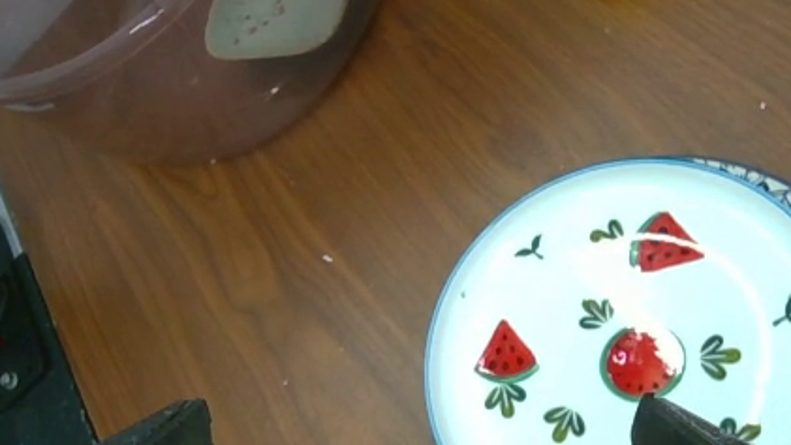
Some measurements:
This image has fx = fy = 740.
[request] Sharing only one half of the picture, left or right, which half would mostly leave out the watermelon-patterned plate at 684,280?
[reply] Left
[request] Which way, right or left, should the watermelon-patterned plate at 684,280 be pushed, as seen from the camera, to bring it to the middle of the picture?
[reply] Left
